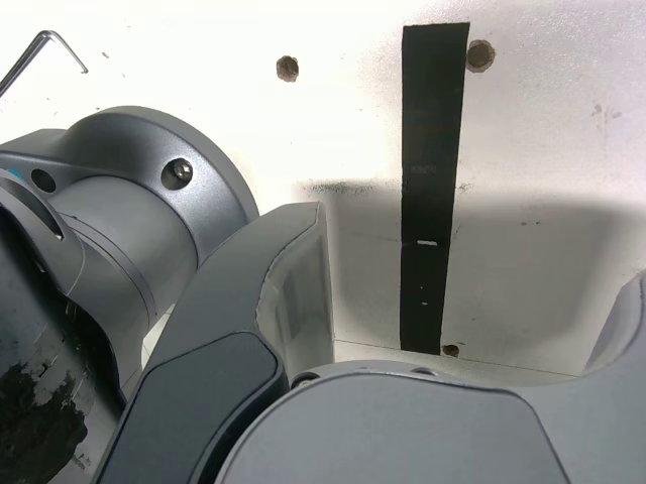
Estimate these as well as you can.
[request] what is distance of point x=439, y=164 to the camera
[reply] 5.7 inches
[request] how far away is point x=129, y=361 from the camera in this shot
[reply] 5.5 inches
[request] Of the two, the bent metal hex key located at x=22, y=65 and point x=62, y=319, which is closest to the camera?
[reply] Point x=62, y=319
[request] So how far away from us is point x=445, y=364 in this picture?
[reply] 8.0 inches
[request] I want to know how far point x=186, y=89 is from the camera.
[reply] 6.1 inches
